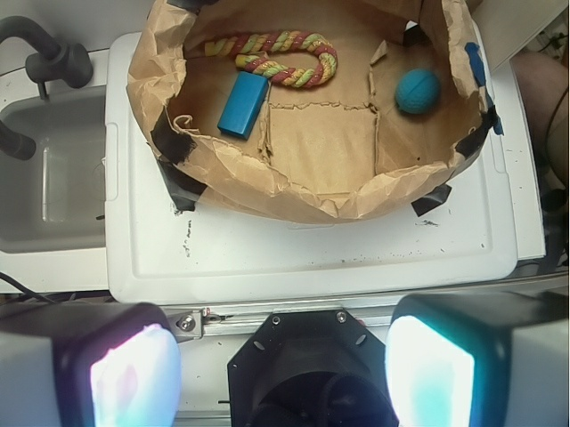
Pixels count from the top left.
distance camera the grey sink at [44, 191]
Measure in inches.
About 12.6 inches from the camera.
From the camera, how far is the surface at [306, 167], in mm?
Roughly 283 millimeters.
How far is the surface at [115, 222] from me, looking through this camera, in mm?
Roughly 289 millimeters from the viewpoint.
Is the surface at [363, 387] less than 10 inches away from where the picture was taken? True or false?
true
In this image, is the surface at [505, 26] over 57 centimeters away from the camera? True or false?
false
